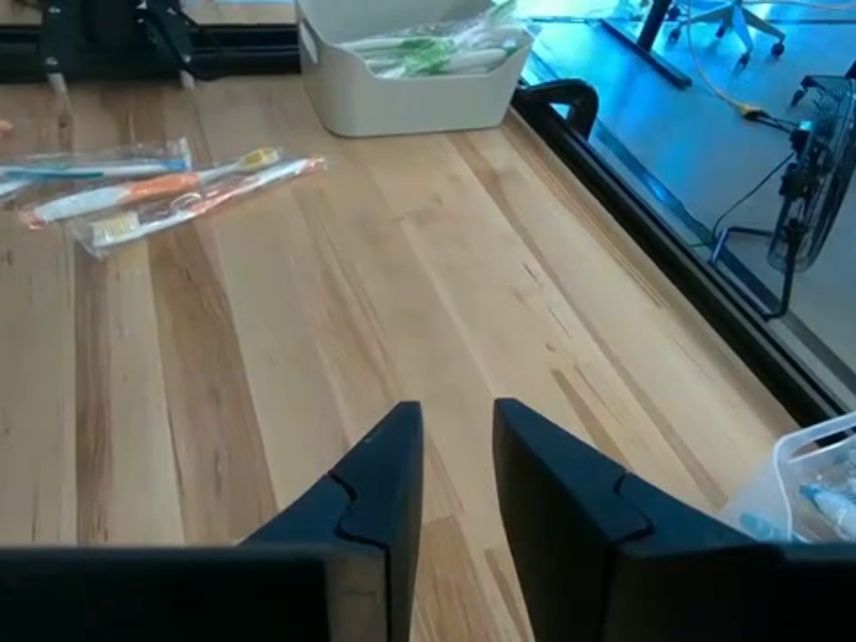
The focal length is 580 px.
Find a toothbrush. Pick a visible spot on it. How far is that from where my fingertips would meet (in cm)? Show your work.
Where the fingertips would meet: pixel (467, 418), depth: about 10.9 cm
Toothbrush: pixel (100, 198), depth: about 40.1 cm
Forward = object depth - fingertip depth = 40.1 - 10.9 = 29.2 cm
Right of the fingertips: about -22.8 cm
Down from the fingertips: about -10.4 cm
Distance = sqrt(forward^2 + right^2 + down^2) = sqrt(29.2^2 + (-22.8)^2 + (-10.4)^2) = 38.5 cm
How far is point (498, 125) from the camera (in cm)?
56.3
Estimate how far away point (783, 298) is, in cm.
165.6
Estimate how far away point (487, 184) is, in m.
0.494
